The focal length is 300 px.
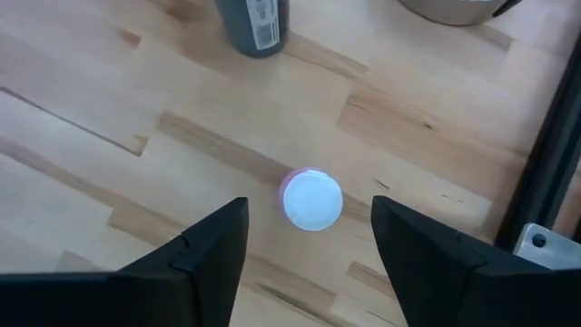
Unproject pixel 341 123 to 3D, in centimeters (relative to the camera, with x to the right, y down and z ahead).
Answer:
(4.2, -3.0, 23.3)

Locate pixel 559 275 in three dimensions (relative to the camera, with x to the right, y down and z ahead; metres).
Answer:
(0.038, 0.016, 0.041)

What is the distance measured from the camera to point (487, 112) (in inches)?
9.19

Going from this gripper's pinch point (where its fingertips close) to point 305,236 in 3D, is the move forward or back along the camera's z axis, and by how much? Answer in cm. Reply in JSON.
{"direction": "forward", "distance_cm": 11.8}

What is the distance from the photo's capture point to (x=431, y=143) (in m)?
0.23

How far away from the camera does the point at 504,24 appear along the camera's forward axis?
9.39 inches

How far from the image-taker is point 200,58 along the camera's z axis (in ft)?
0.78

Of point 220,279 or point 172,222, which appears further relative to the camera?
point 172,222

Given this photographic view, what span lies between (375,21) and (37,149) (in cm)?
28.9

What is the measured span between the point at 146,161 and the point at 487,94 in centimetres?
27.5

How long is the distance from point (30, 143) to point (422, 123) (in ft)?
1.02

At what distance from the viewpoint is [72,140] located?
0.23 metres

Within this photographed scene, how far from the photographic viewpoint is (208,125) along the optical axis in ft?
0.77

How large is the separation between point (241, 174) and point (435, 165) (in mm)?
152

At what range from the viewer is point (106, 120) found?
0.23 m

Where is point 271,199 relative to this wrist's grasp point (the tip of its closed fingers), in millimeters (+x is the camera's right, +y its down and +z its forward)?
(-23, 10, 120)

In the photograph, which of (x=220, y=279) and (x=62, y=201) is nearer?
(x=220, y=279)

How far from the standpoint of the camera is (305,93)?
0.23 meters

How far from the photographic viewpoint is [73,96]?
0.769 ft

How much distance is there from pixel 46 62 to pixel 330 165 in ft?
0.80

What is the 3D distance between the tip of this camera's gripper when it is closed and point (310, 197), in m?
0.02

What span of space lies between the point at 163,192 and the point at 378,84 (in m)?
0.19

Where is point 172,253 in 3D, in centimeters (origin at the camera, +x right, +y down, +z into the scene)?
(-2.6, 2.0, 6.5)

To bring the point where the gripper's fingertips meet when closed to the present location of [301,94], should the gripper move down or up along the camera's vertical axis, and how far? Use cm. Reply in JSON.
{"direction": "up", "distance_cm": 7.3}

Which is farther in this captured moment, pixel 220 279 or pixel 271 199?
pixel 271 199
